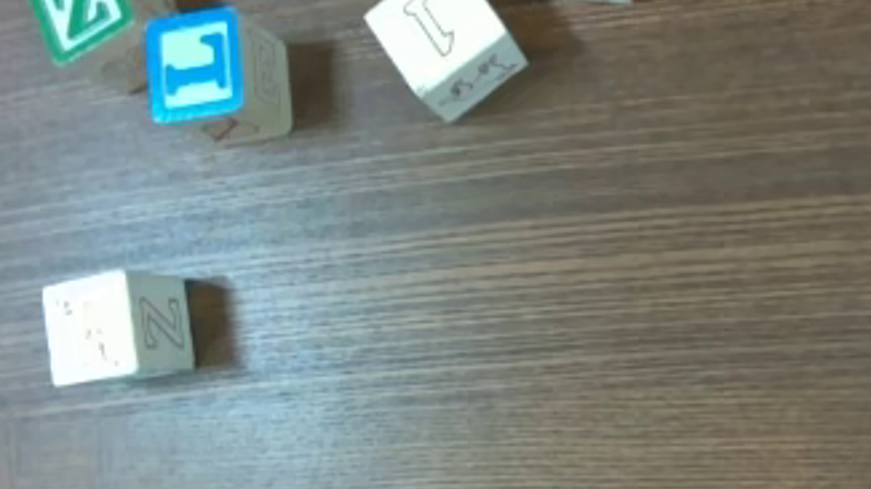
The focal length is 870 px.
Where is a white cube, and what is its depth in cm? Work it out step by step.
Location: (436, 25)
Edge pixels: (402, 71), (489, 6)
Span in the image = sqrt((489 - 402)^2 + (71 - 6)^2) = 109 px
Real span: about 2.9 cm
Depth = focal length * real span / span in the image = 870 * 2.9 / 109 = 23.1 cm
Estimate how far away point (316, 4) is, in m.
0.27
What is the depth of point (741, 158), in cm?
24.7
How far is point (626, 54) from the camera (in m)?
0.25
